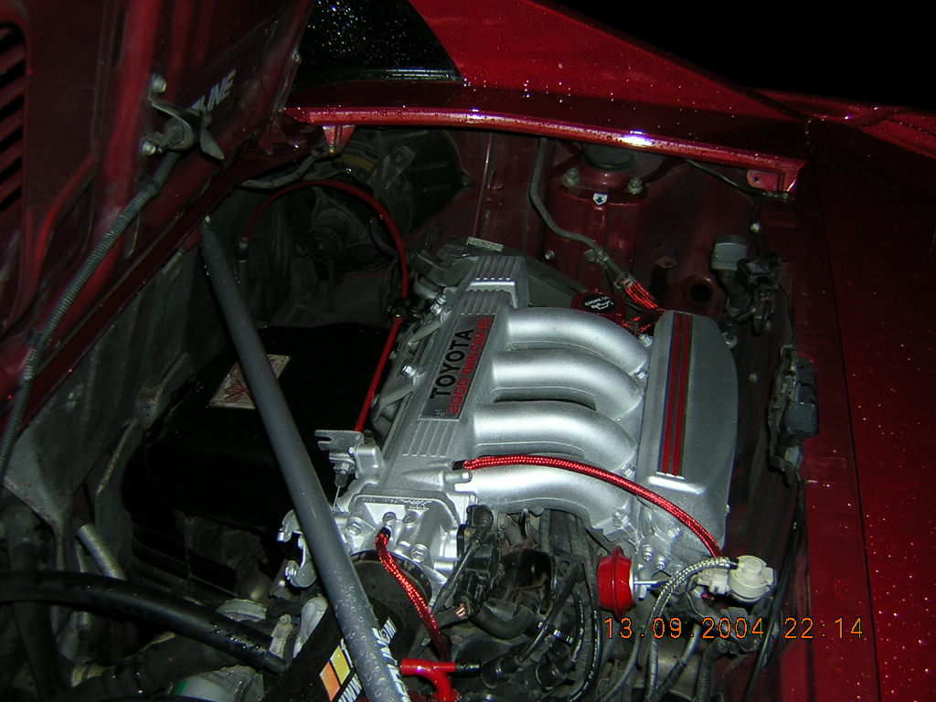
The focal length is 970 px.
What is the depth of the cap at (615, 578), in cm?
97.0
